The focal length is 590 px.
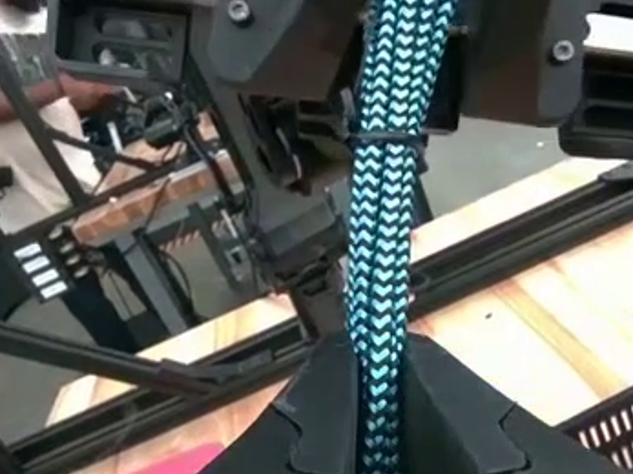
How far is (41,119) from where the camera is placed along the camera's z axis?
5.190ft

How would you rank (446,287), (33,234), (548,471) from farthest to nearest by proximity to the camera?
(33,234), (446,287), (548,471)

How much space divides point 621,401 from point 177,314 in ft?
4.700

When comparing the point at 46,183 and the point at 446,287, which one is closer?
the point at 446,287

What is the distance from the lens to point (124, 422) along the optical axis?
59.4 centimetres

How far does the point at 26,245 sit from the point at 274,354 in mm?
1276

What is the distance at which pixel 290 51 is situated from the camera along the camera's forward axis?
0.130m

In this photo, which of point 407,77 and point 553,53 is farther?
point 553,53

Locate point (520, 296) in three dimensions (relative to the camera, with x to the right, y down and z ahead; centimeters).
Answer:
(18.8, 5.5, 54.0)

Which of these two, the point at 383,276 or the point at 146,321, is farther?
the point at 146,321

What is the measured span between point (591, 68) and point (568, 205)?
0.491 metres

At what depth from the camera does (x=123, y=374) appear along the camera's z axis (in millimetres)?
549

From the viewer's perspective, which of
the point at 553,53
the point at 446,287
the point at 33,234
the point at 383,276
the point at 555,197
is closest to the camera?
the point at 383,276

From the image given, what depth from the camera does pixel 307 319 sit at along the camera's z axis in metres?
0.576

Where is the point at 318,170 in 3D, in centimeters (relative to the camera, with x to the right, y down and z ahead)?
(0.1, -3.4, 30.9)

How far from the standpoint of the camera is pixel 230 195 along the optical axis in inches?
57.90

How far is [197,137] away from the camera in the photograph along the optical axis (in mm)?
1558

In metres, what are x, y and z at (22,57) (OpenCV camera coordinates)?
(-0.773, -0.473, 1.594)

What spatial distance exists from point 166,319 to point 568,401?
4.488 ft

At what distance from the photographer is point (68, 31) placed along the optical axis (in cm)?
15.7

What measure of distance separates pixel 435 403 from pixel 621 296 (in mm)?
475

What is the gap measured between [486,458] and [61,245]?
1738 mm

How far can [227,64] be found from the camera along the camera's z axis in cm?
14.0
